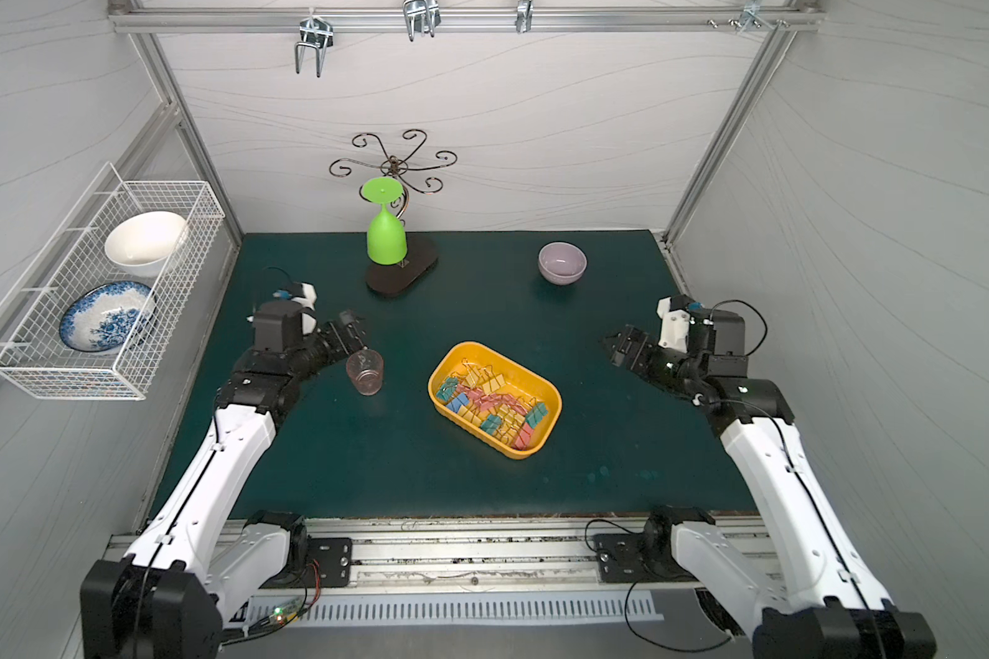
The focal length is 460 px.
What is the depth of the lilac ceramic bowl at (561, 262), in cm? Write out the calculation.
True size ≈ 12.8 cm
Endpoints: (535, 262), (587, 262)
Size in pixels = 587 − 535 = 52 px
Depth = focal length × true size ÷ size in pixels = 460 × 12.8 ÷ 52 = 113.2 cm
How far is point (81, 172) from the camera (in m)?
0.721
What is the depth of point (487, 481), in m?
0.830
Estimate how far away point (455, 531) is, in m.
0.790
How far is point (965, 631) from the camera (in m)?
0.590
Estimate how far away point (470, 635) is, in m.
0.693
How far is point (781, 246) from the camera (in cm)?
87.3
